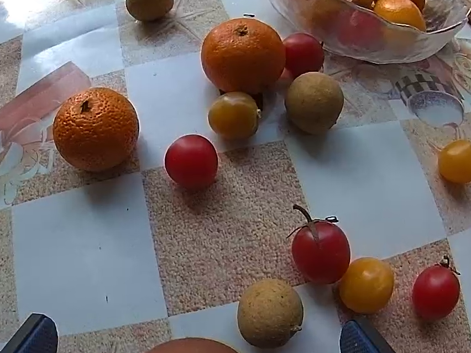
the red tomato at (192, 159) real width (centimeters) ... 2
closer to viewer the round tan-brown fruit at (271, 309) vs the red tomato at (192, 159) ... round tan-brown fruit
